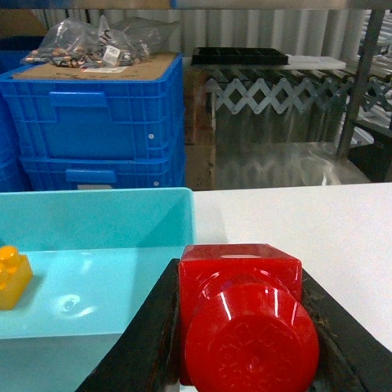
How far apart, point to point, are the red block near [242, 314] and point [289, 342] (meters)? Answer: Around 0.011 m.
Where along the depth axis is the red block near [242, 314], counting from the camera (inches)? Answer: The red block near [242, 314] sits about 2.5 in away.
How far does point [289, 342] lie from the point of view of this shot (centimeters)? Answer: Maybe 6.4 cm.
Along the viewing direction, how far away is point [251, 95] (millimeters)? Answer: The depth is 1543 mm.
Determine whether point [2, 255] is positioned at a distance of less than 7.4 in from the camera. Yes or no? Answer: No
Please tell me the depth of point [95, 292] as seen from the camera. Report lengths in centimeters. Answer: It's 42.7 cm away.
